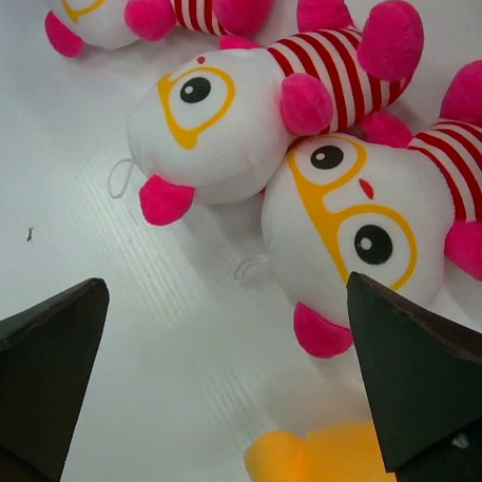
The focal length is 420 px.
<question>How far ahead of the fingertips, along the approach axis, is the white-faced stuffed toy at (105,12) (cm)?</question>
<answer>24.5 cm</answer>
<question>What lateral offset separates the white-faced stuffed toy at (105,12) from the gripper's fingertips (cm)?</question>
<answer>left 9.5 cm</answer>
